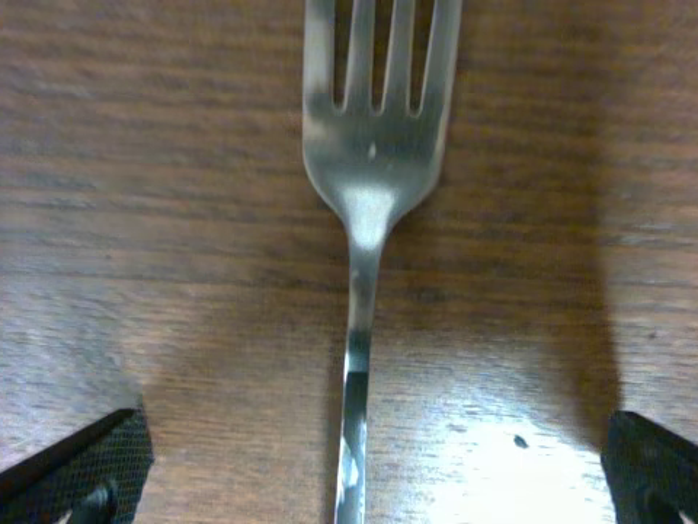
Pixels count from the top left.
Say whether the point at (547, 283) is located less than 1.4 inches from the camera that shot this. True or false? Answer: False
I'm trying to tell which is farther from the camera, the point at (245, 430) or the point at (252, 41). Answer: The point at (245, 430), I'd say.
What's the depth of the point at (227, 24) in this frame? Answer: 3.1 inches, roughly.
